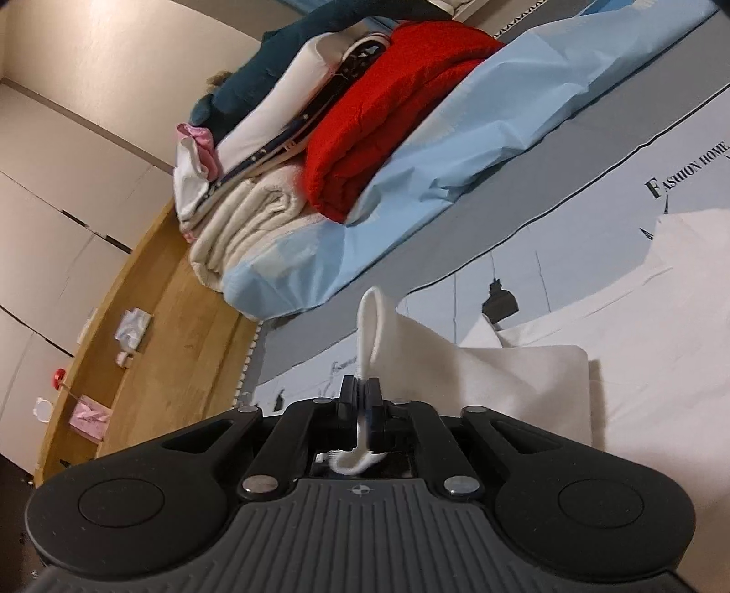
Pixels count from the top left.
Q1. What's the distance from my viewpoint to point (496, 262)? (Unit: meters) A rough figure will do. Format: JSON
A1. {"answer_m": 0.44}

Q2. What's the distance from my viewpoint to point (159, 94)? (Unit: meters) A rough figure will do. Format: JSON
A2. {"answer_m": 1.07}

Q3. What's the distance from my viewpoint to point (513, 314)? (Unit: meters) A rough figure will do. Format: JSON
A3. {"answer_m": 0.37}

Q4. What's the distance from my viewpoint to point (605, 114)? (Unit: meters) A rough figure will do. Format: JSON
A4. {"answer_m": 0.34}

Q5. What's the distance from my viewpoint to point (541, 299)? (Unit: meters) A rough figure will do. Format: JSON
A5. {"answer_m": 0.34}

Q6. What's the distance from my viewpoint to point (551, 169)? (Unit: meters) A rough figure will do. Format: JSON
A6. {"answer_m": 0.41}

